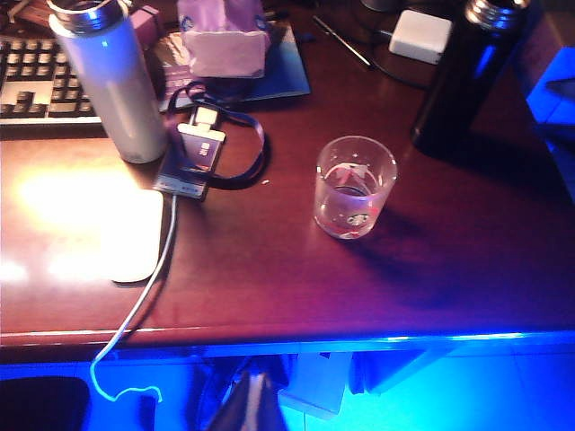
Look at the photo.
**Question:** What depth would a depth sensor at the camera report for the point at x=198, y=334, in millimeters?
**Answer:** 409

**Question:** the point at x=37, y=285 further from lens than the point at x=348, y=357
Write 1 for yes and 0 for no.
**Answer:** 0

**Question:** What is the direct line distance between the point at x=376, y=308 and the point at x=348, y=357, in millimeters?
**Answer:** 641

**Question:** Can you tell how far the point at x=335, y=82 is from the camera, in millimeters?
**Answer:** 589

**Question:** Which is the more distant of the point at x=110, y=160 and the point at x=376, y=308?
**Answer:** point at x=110, y=160

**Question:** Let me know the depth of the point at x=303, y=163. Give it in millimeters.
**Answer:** 514

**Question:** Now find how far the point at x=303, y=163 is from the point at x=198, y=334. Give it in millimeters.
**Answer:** 238

